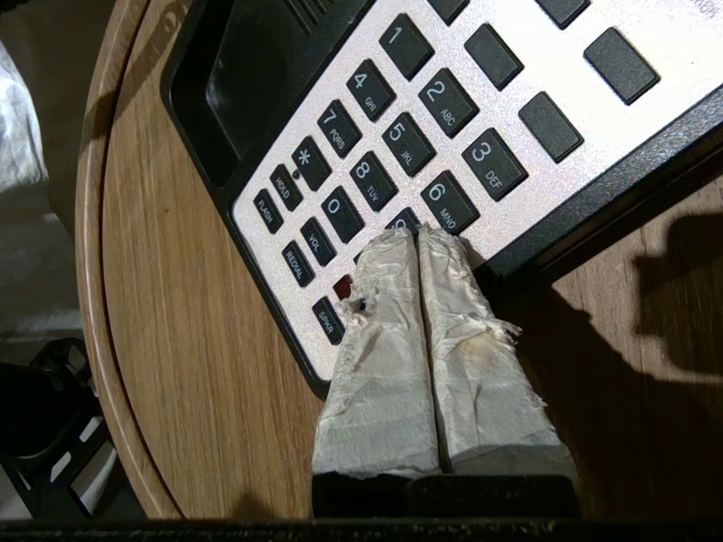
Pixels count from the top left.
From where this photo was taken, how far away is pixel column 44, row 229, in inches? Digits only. 18.9
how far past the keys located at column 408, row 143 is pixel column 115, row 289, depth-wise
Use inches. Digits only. 6.0
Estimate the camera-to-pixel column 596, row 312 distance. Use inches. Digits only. 5.8
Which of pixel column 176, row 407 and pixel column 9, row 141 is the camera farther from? pixel column 9, row 141
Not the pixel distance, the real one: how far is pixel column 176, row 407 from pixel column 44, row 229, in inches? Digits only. 12.8
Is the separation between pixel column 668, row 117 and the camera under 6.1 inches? Yes.
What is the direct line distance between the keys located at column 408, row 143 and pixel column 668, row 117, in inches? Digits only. 2.5
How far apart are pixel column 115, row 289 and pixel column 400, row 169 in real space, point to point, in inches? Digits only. 8.8
